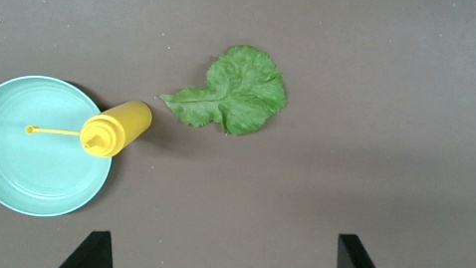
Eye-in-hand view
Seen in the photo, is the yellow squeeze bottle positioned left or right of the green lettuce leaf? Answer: left
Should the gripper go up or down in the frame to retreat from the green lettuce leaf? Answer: down
